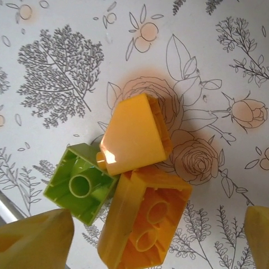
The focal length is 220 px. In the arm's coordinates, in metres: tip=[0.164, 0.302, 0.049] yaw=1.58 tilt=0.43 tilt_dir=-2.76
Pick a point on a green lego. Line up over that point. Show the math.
Green lego: pixel (81, 182)
Spot straight below the gripper: (164, 203)
Offset right in the picture ≈ -0.047 m
Offset up in the picture ≈ 0.009 m
Picture right, in the arm's axes = (cos(yaw), sin(yaw)) = (cos(1.58), sin(1.58)) = (-0.009, 1.000)
Picture up, in the arm's axes = (-sin(yaw), cos(yaw)) = (-1.000, -0.009)
Move = offset right · picture right + offset up · picture up = -0.047 · (-0.009, 1.000) + 0.009 · (-1.000, -0.009) = (-0.009, -0.047) m
New position = tip + move = (0.164, 0.302) + (-0.009, -0.047) = (0.155, 0.255) m
Distance to move = √((-0.009)² + (-0.047)²) = 0.048 m
Lined up already (within 0.02 m)? 0.048 ≥ 0.02, so no
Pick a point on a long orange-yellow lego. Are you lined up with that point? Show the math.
Long orange-yellow lego: pixel (143, 223)
Spot straight below the gripper: (164, 203)
Offset right in the picture ≈ -0.010 m
Offset up in the picture ≈ -0.009 m
Picture right, in the arm's axes = (cos(yaw), sin(yaw)) = (cos(1.58), sin(1.58)) = (-0.009, 1.000)
Picture up, in the arm's axes = (-sin(yaw), cos(yaw)) = (-1.000, -0.009)
Move = offset right · picture right + offset up · picture up = -0.010 · (-0.009, 1.000) + (-0.009) · (-1.000, -0.009) = (0.009, -0.010) m
New position = tip + move = (0.164, 0.302) + (0.009, -0.010) = (0.173, 0.292) m
Distance to move = √(0.009² + (-0.010)²) = 0.013 m
Lined up (within 0.02 m)? 0.013 < 0.02, so yes
